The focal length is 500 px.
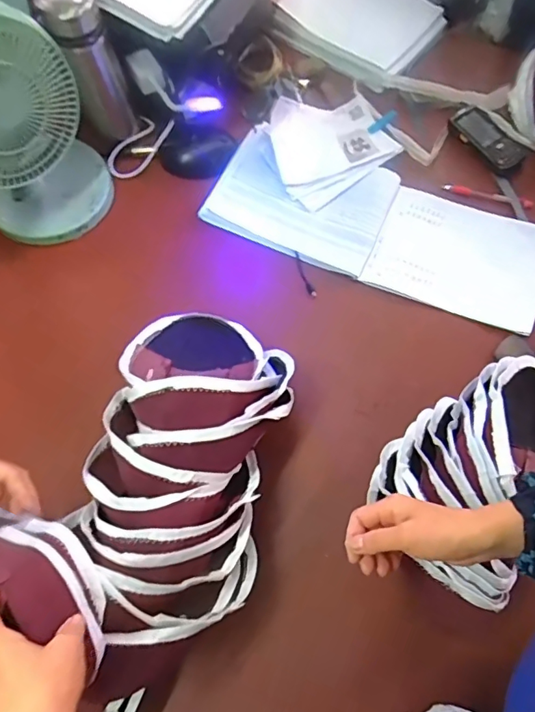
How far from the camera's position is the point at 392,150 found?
92.6 centimetres

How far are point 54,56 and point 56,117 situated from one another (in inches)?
3.08

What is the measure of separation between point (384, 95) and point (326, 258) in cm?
38.9

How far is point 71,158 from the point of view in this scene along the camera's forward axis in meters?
0.939

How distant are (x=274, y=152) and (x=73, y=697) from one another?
85.7 cm

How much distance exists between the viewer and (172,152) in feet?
3.151

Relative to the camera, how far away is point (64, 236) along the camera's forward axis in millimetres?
908

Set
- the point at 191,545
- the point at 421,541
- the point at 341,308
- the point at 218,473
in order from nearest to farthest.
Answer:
1. the point at 421,541
2. the point at 191,545
3. the point at 218,473
4. the point at 341,308

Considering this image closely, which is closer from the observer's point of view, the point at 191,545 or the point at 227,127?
the point at 191,545

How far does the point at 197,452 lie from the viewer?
593mm

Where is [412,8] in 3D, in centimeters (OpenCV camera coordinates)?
(31.0, -71.2, 110.2)

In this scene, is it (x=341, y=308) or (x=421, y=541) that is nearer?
(x=421, y=541)

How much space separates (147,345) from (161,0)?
1.770 ft

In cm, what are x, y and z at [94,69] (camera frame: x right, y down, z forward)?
(-26.0, -44.1, 89.6)

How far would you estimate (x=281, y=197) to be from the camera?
2.979 feet

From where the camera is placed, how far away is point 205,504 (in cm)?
58.0

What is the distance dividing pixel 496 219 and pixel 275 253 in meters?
0.393

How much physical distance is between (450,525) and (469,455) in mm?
160

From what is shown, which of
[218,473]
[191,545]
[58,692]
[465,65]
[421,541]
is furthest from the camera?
[465,65]

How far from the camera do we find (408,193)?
90.1 centimetres

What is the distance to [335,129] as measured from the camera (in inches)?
38.26

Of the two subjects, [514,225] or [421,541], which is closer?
[421,541]

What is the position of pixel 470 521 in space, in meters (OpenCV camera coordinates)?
(0.187, 0.154, 0.426)
